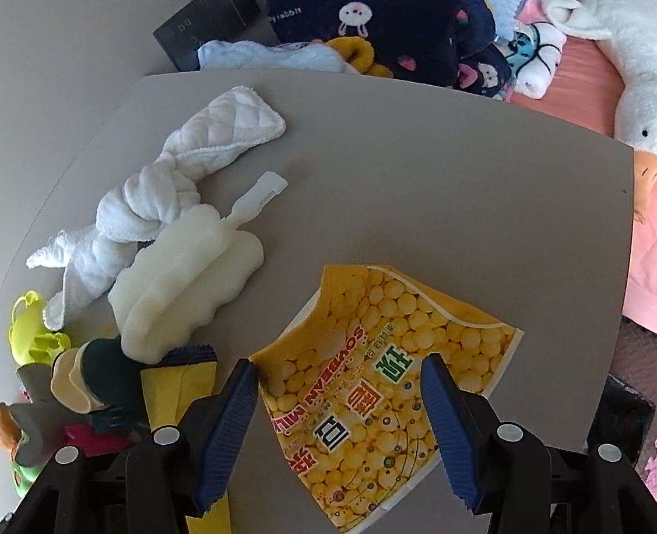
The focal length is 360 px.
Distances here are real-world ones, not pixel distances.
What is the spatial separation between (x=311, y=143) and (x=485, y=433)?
0.611 feet

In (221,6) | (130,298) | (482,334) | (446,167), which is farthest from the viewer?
(221,6)

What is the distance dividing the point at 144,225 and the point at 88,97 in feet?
0.90

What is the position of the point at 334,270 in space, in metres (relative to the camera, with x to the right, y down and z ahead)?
(0.002, 0.001, 0.130)

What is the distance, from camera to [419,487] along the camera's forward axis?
12.2 centimetres

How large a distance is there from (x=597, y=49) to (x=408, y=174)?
0.80m

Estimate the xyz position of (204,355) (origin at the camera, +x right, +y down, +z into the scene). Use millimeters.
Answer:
(-58, 41, 156)

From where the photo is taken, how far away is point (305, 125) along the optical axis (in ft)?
0.72

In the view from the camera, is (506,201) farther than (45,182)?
No

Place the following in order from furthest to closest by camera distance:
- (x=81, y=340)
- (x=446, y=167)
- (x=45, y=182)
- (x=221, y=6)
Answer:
(x=221, y=6) > (x=45, y=182) > (x=81, y=340) > (x=446, y=167)

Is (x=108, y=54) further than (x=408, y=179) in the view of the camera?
Yes

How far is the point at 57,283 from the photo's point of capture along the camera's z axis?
239mm

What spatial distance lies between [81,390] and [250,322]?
93mm

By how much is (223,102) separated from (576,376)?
0.870ft

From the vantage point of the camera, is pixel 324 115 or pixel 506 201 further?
pixel 324 115

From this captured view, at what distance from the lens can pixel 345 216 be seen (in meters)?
0.18

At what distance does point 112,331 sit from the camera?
0.647ft

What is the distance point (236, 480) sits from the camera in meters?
0.14

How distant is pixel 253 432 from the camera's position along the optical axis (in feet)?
0.49

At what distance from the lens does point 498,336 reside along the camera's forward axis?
122mm

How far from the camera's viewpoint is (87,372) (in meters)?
0.14

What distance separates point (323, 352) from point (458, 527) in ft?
0.30

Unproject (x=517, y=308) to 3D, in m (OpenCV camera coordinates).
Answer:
(0.082, 0.018, 0.140)
